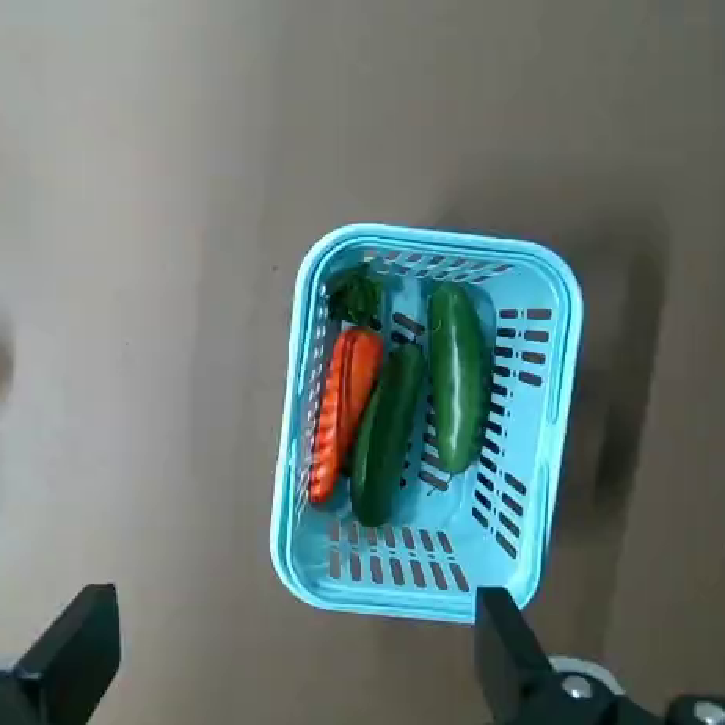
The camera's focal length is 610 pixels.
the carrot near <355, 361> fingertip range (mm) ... 380
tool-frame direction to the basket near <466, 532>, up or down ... down
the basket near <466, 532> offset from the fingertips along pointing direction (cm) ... 38.5
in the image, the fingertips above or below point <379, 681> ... above
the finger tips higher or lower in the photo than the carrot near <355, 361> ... lower
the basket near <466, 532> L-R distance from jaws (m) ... right by 0.127
